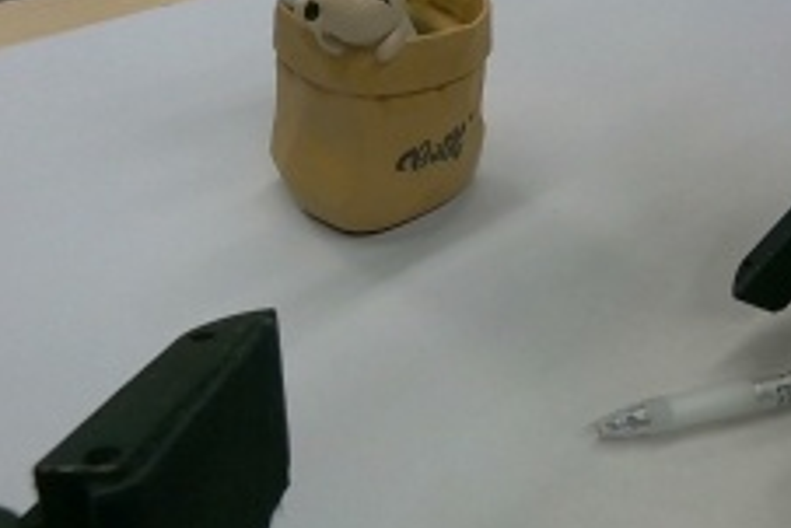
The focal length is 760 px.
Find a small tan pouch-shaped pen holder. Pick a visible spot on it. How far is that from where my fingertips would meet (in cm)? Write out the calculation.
Where the fingertips would meet: at (575, 348), depth ≈ 11.4 cm
Small tan pouch-shaped pen holder: at (379, 124), depth ≈ 26.2 cm
Ahead = object depth - fingertip depth = 26.2 - 11.4 = 14.8 cm
Right of the fingertips ≈ -5.5 cm
Down from the fingertips ≈ -6.7 cm
Straight-line distance = sqrt(ahead^2 + right^2 + down^2) = sqrt(14.8^2 + (-5.5)^2 + (-6.7)^2) = 17.2 cm
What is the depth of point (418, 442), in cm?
22.9
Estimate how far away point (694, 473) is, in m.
0.232
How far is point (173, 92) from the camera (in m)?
0.352
